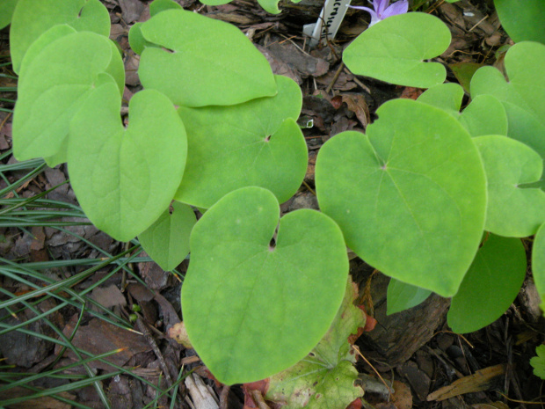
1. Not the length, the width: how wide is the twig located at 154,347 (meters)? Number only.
0.005
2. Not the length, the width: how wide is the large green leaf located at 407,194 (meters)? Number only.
0.083
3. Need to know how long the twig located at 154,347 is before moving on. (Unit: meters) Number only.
0.057
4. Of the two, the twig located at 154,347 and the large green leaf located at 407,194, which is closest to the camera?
large green leaf
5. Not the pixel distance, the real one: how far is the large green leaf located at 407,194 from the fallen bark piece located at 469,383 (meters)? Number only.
0.186
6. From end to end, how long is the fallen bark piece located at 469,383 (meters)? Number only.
0.057
